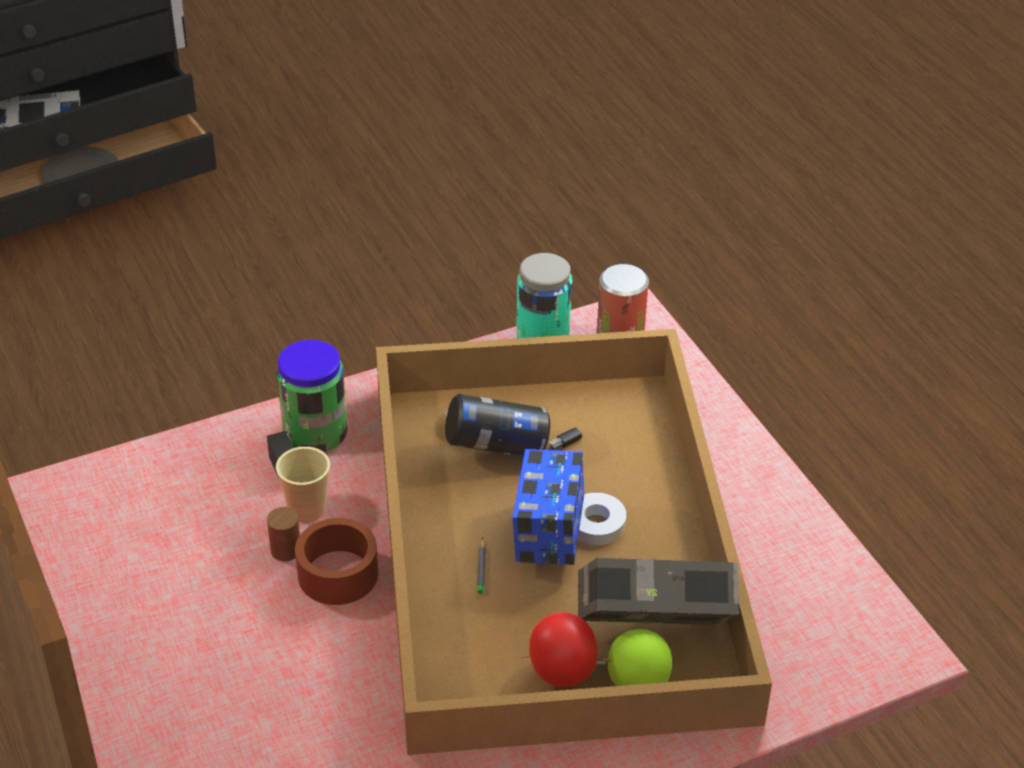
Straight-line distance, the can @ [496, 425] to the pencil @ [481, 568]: 0.19 m.
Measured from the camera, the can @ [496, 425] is 2.25 m away.
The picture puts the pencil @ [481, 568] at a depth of 2.16 m.
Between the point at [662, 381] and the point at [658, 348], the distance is 0.05 m.
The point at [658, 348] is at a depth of 2.40 m.
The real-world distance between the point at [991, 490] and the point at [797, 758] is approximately 0.76 m.
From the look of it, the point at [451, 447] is 2.33 m from the camera.
